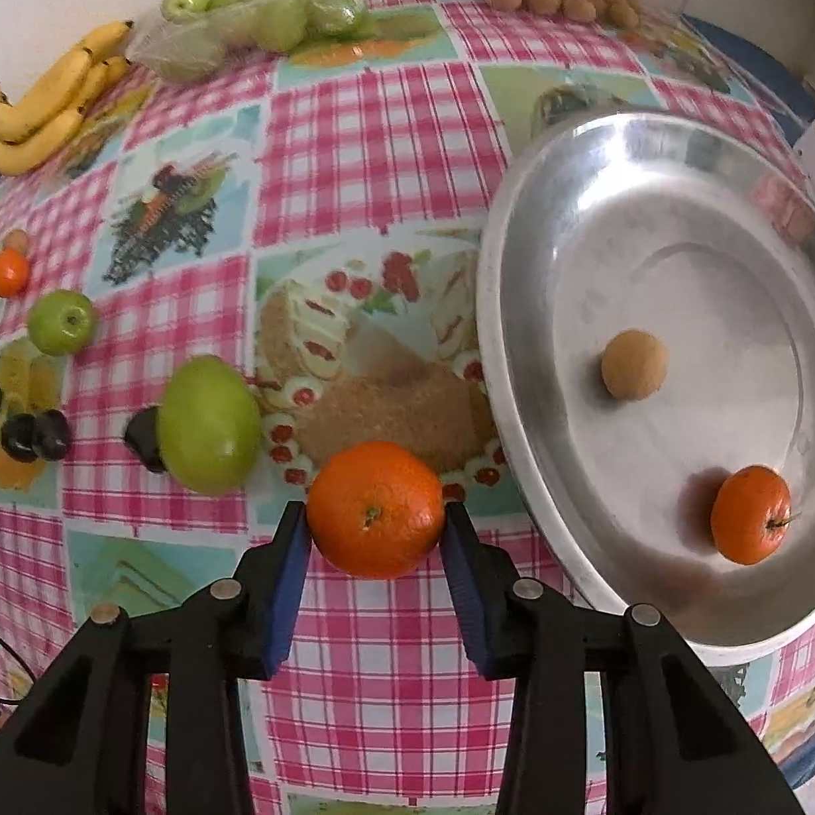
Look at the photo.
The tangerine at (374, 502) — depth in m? Approximately 0.102 meters.
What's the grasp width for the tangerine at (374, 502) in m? I'd estimate 0.037 meters.
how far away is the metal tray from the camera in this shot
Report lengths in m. I'd say 0.137 meters.
